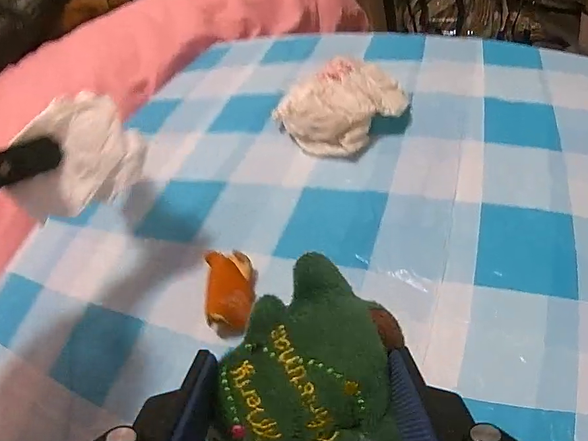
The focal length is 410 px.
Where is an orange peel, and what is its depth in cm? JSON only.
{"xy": [228, 292], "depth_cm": 19.6}
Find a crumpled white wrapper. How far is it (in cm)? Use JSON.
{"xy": [342, 107], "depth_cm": 25.2}
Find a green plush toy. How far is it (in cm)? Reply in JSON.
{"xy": [303, 391], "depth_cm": 10.6}
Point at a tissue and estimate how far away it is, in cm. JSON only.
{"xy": [99, 160], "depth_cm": 17.9}
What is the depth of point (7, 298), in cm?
25.7
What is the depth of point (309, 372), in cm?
10.7
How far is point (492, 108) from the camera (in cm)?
25.9
